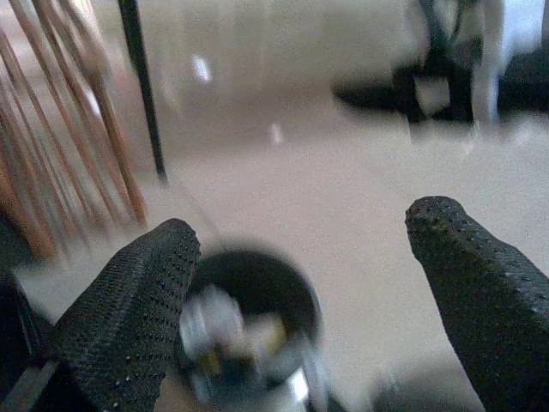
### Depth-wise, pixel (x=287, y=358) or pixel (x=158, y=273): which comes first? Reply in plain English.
In the depth comparison of pixel (x=287, y=358) and pixel (x=158, y=273), the closer one is pixel (x=158, y=273).

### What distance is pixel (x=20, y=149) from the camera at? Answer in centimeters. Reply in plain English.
The camera sees pixel (x=20, y=149) at a depth of 60.8 centimetres.

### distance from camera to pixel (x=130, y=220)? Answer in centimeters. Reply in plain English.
The camera is separated from pixel (x=130, y=220) by 78.2 centimetres.

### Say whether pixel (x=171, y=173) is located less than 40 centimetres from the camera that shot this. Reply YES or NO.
NO.

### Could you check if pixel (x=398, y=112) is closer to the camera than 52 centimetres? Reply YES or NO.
YES.

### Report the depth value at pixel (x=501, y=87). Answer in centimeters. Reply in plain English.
The photo places pixel (x=501, y=87) at a depth of 22.2 centimetres.

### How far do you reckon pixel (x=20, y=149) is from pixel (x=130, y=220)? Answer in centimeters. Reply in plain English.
Straight-line distance, pixel (x=20, y=149) to pixel (x=130, y=220): 24.9 centimetres.

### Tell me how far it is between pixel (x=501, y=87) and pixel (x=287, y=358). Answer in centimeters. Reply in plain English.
Measured in 3D, the distance from pixel (x=501, y=87) to pixel (x=287, y=358) is 40.5 centimetres.

